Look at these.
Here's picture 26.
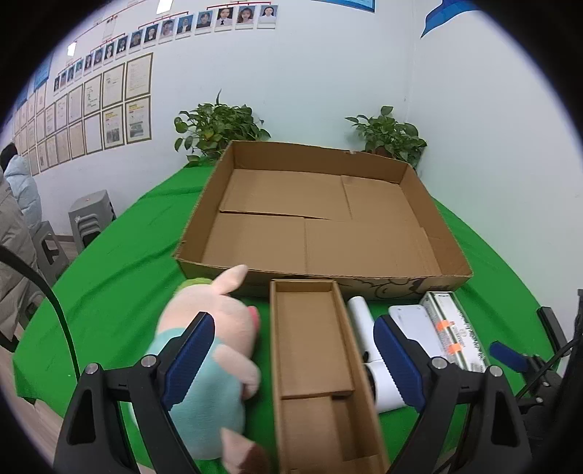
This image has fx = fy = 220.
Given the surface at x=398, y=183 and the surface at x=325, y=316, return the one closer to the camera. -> surface at x=325, y=316
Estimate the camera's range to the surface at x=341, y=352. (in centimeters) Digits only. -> 19.4
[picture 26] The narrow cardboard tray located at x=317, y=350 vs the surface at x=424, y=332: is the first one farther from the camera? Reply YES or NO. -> NO.
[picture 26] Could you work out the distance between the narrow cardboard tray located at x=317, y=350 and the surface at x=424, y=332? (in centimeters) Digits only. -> 14.6
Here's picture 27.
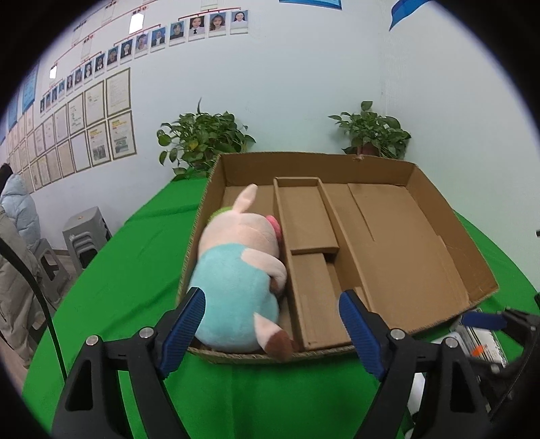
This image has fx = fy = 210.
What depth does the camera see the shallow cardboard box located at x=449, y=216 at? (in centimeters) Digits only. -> 30.6
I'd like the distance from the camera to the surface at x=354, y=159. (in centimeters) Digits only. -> 40.1
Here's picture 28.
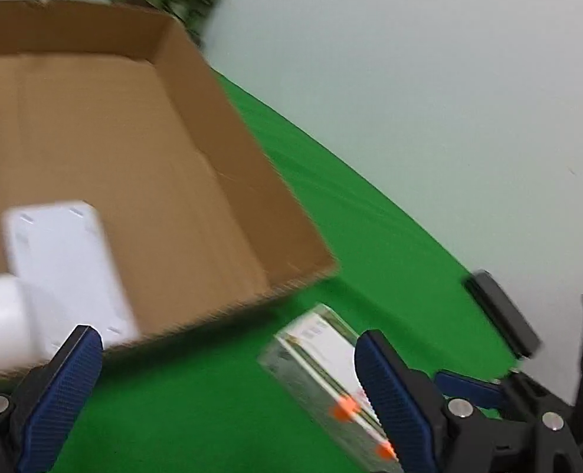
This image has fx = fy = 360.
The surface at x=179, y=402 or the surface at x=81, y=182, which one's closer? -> surface at x=179, y=402
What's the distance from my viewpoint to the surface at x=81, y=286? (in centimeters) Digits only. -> 17.6
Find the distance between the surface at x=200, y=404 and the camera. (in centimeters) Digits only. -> 20.0
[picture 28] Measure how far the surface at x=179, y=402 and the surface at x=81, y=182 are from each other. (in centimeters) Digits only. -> 17.6
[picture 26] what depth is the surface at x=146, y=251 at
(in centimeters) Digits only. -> 36.7
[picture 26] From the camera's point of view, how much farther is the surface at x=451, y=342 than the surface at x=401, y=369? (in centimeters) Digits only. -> 13.5
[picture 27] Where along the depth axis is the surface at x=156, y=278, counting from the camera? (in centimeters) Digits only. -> 32.6
